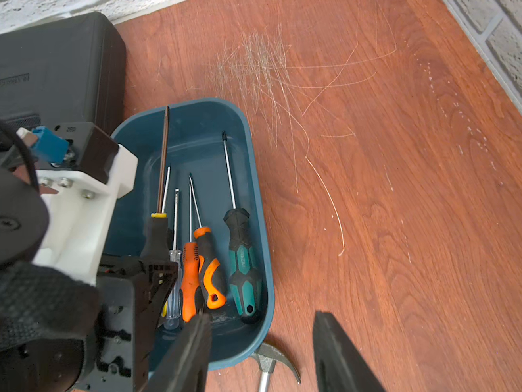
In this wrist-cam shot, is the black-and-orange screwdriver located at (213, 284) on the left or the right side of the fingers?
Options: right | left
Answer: left
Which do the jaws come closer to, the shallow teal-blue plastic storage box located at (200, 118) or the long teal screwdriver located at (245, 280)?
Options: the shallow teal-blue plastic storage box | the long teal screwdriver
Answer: the long teal screwdriver
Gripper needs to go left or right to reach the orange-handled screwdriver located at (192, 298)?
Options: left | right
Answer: left
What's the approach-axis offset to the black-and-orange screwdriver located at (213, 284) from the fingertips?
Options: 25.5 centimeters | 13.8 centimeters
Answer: 13.8 centimeters
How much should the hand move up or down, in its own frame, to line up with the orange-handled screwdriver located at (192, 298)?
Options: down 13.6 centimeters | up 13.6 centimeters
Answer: down 13.6 centimeters
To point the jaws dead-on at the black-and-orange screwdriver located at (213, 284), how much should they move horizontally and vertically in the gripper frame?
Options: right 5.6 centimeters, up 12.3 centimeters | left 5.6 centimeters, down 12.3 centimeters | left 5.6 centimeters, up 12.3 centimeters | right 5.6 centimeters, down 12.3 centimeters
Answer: left 5.6 centimeters, down 12.3 centimeters
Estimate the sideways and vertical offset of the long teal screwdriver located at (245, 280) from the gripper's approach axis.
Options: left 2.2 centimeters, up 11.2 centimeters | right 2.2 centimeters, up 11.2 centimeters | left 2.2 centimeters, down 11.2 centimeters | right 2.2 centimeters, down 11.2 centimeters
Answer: left 2.2 centimeters, down 11.2 centimeters
